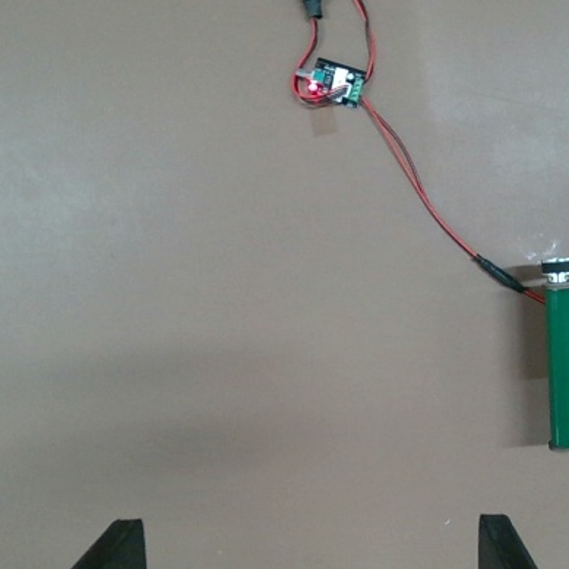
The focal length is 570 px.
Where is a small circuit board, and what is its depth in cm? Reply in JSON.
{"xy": [332, 76], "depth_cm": 53.7}
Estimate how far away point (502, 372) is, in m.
0.585
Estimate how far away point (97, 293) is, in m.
0.581
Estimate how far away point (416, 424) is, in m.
0.595
